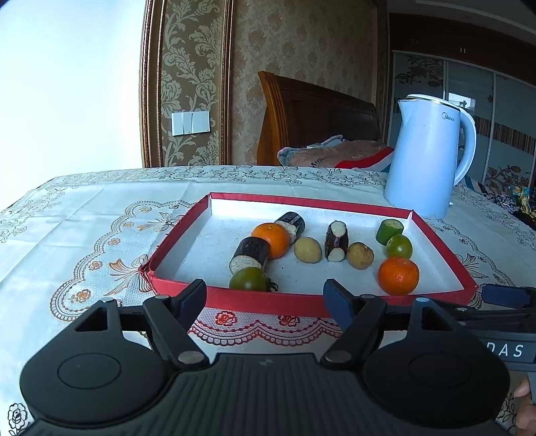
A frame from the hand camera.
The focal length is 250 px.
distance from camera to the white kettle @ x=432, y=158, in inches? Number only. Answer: 15.0
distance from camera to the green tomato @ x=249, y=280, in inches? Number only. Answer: 7.8
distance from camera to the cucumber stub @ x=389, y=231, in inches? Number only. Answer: 11.8
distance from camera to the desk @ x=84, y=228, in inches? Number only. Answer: 12.4
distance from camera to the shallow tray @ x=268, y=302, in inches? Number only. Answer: 7.5
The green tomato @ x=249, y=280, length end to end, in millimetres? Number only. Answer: 30
